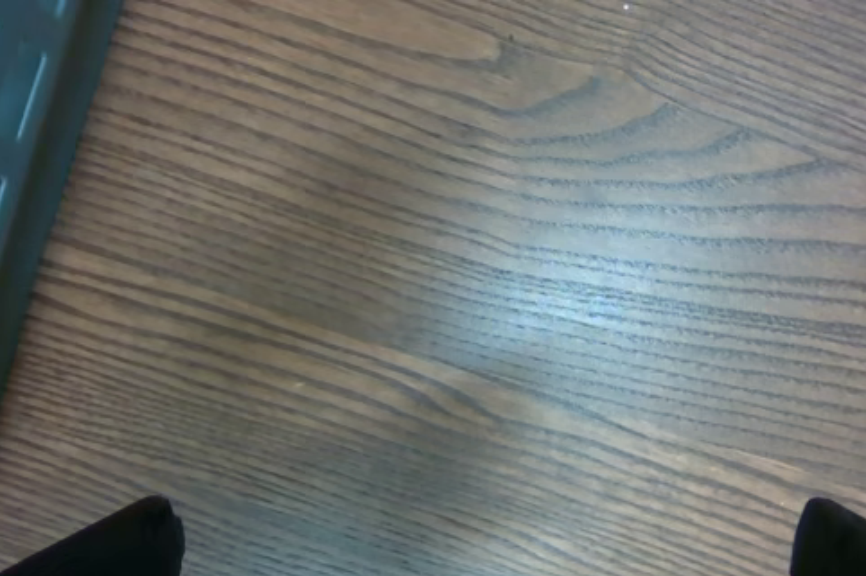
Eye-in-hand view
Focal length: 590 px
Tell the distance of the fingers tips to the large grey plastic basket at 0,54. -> About 0.164 m.
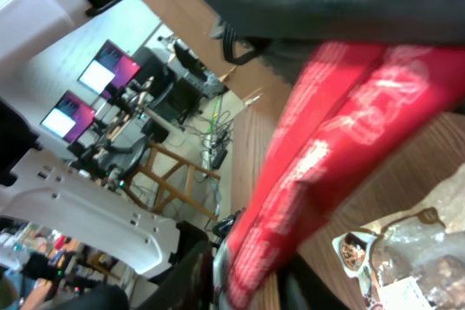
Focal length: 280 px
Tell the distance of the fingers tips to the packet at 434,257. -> About 0.276 m.
